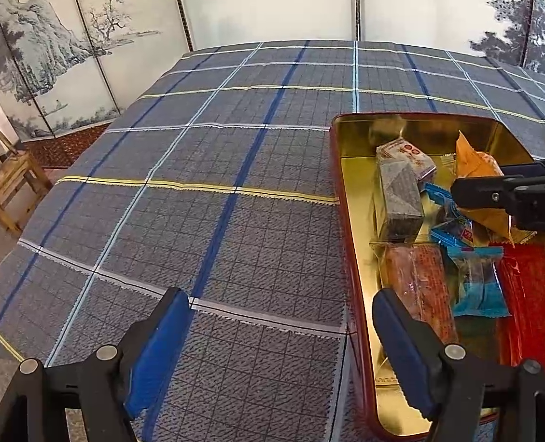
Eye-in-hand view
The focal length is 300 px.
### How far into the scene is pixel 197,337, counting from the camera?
6.9in

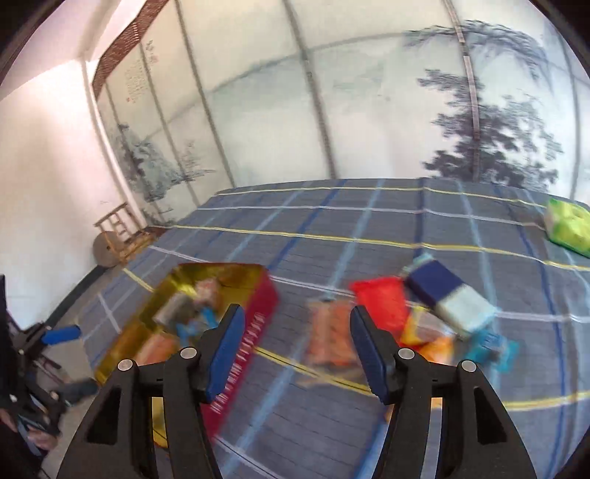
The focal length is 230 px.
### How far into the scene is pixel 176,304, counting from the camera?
10.6in

